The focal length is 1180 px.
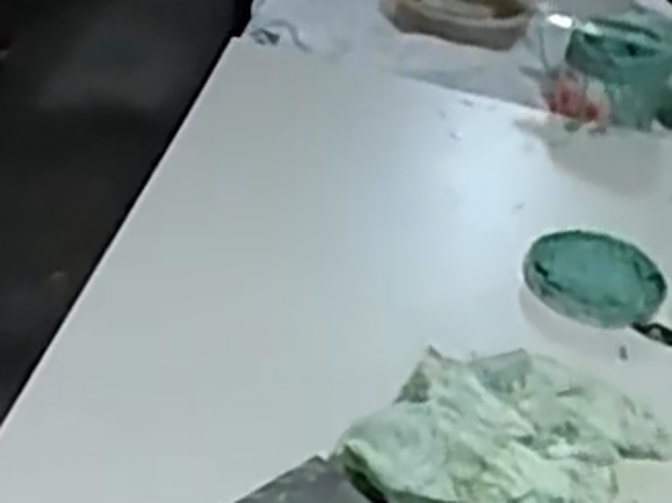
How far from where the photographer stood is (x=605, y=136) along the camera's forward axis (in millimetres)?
931

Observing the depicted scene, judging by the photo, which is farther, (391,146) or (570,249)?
(391,146)

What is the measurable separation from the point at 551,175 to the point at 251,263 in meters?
0.249

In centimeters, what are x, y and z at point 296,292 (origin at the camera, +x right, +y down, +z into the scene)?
(-2.6, 2.7, 76.7)

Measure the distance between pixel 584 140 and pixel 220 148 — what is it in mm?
297

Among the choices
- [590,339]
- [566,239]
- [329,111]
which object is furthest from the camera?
[329,111]

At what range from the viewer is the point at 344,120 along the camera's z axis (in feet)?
2.865

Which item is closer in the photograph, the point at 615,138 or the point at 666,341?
the point at 666,341

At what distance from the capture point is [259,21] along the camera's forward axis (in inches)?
42.13

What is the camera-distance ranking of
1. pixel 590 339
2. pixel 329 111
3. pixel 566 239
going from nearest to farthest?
pixel 590 339 < pixel 566 239 < pixel 329 111

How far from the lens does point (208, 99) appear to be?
85.2 cm

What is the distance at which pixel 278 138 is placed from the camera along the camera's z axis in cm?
82.8

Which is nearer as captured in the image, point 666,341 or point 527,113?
point 666,341

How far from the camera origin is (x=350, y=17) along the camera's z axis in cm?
114.3

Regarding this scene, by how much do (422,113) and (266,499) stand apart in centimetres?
43.5

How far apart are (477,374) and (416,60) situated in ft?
1.634

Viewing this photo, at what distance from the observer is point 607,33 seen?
3.137 ft

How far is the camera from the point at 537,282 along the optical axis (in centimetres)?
74.5

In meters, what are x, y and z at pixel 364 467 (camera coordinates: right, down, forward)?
(0.013, 0.101, 0.563)

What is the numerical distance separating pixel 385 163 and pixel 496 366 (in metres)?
0.269

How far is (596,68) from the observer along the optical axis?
3.078 ft

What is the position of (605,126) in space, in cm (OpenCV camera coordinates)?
(20.9, -9.9, 94.7)

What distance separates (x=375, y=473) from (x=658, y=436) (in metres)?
0.163
